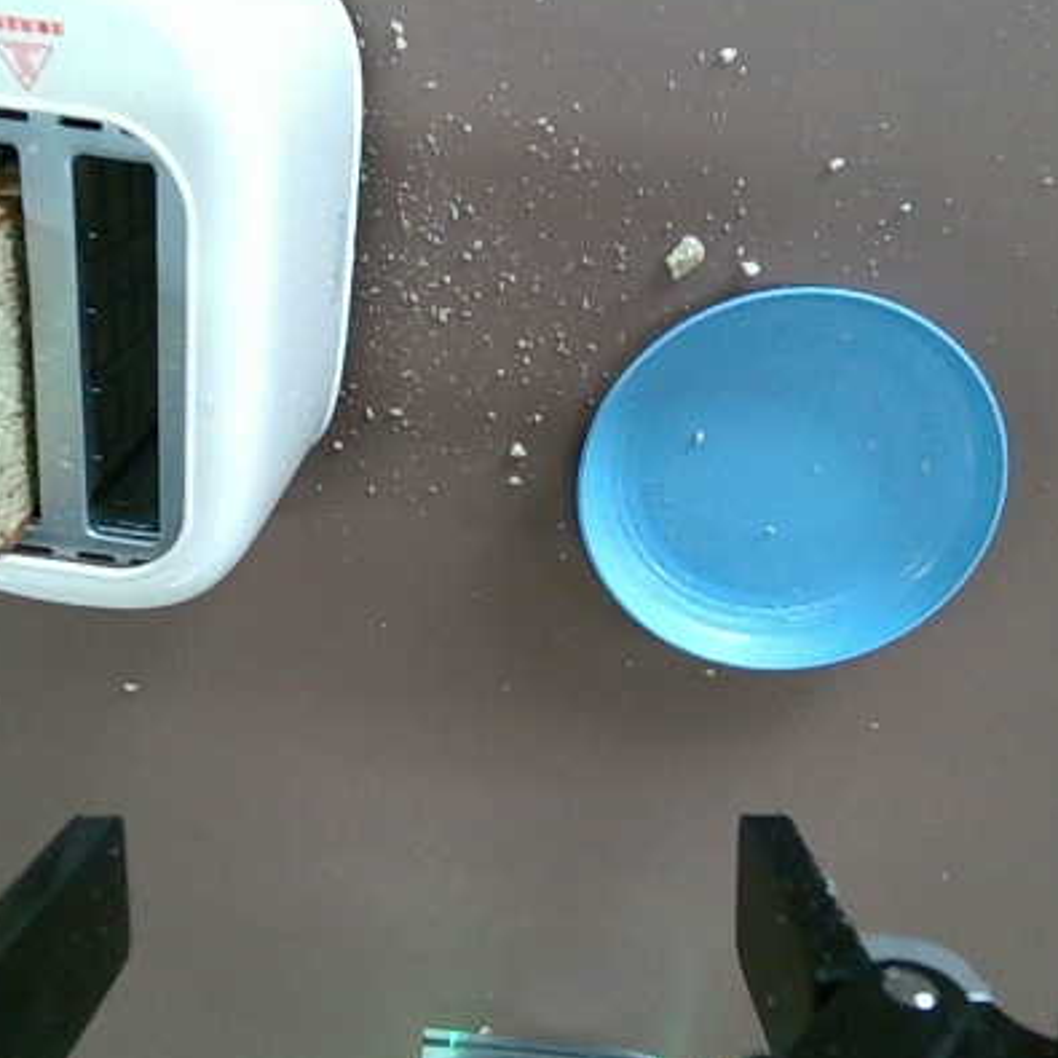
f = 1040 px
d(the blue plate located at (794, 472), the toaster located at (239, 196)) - 11.9 in.
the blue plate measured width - 7.7 in.
